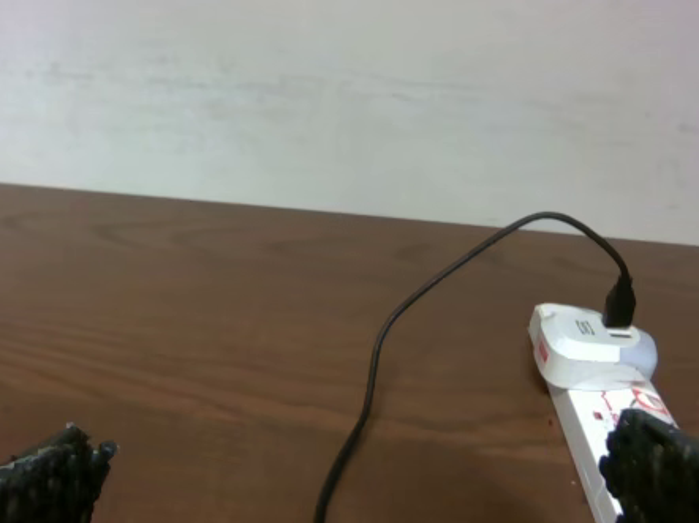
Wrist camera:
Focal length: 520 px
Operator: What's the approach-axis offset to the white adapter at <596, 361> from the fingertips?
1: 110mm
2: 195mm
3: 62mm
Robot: 2
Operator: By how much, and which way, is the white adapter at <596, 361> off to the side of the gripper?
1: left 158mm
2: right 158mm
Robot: 2
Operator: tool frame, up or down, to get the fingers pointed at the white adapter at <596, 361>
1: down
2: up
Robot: 1
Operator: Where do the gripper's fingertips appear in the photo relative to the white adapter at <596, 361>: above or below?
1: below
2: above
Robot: 1
